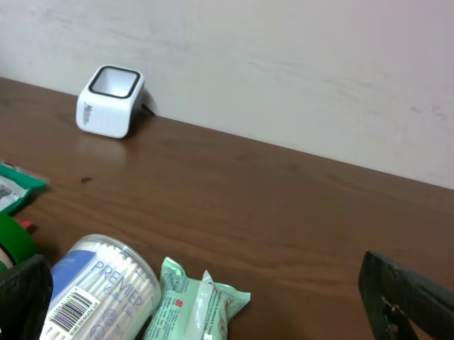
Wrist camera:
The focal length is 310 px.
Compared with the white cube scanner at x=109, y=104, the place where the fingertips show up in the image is lower.
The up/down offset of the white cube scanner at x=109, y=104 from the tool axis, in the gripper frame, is 38 mm down.
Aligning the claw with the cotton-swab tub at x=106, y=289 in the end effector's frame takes 59 mm left and 78 mm down.
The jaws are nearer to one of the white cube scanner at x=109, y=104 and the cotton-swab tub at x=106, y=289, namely the cotton-swab tub.
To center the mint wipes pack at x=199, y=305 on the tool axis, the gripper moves 1 mm left and 125 mm down.
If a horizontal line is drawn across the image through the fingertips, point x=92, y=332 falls below it.
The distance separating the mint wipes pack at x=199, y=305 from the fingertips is 160 mm.
